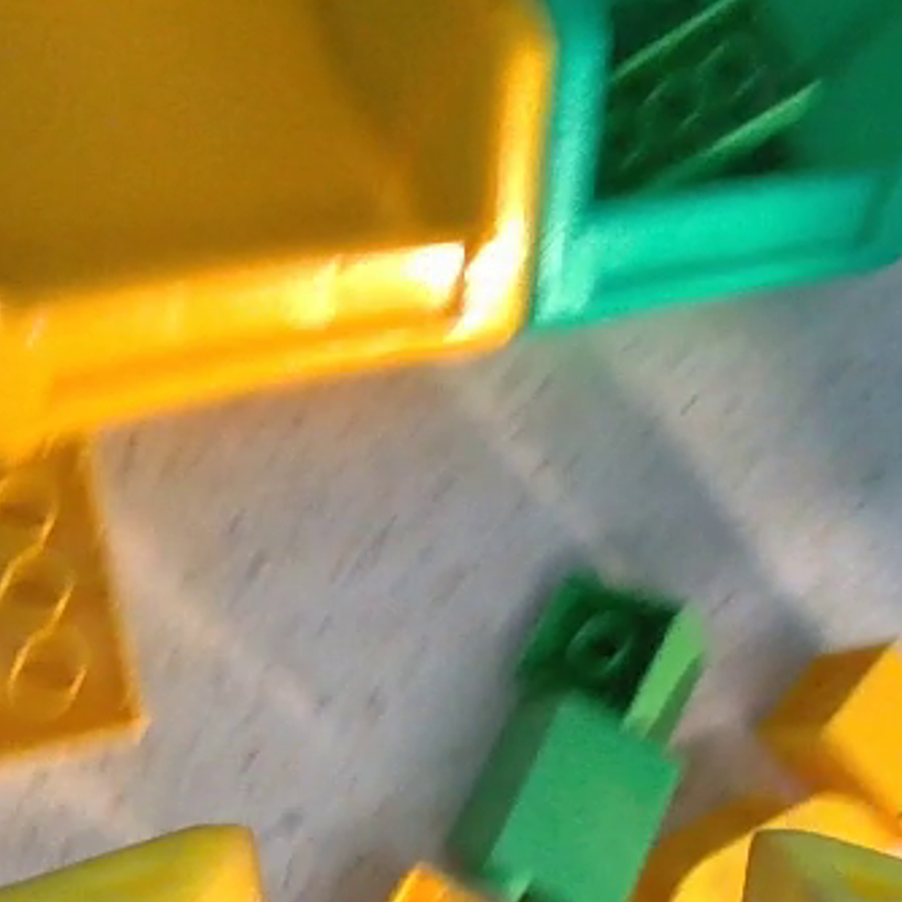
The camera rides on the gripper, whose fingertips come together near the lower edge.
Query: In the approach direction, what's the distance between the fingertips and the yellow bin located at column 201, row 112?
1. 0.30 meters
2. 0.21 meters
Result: 2
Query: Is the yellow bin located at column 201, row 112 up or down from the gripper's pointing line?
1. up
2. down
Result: 1
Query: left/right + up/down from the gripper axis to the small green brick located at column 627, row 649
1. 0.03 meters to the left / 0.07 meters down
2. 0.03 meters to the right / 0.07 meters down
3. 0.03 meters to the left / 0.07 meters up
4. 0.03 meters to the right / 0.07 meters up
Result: 2
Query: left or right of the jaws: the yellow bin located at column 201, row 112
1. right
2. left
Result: 2
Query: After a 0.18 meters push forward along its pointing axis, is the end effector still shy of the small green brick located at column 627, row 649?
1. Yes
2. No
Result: 2
